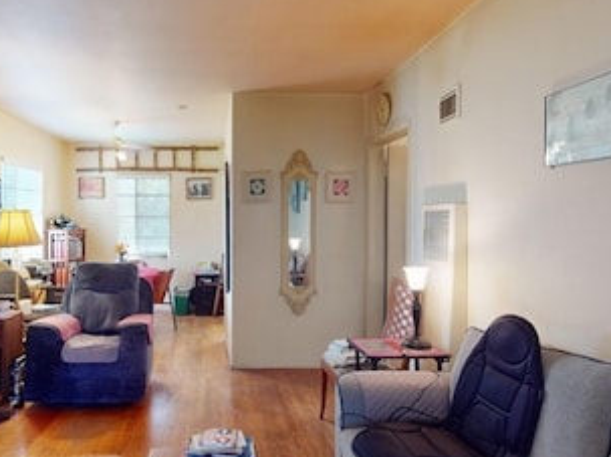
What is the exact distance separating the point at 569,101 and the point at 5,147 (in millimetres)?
5416

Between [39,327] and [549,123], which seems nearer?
[549,123]

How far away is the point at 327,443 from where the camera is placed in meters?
3.24

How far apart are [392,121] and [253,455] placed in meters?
3.29

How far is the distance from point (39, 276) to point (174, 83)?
2.96m

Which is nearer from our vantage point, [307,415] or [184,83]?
[307,415]

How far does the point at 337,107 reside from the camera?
517 cm

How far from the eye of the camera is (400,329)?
12.8 feet

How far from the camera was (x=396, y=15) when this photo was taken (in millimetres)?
3342

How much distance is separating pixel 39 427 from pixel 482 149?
321 centimetres

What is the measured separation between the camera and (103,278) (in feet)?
13.9

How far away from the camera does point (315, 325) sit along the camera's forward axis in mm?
5050

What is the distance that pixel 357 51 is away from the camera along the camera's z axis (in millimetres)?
3959

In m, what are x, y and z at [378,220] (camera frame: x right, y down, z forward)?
(0.63, -0.06, 5.14)

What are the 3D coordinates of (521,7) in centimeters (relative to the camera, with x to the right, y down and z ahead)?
(100, -105, 285)

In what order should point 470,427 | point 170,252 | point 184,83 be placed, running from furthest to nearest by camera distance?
point 170,252, point 184,83, point 470,427

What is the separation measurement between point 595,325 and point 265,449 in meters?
1.84

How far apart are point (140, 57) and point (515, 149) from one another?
2.56 meters

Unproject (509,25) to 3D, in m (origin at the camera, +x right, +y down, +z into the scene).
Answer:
(0.98, -1.00, 2.95)

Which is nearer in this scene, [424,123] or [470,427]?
[470,427]

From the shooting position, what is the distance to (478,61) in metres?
3.27

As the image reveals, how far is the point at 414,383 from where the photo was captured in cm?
253

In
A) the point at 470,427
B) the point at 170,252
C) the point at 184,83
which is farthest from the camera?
the point at 170,252
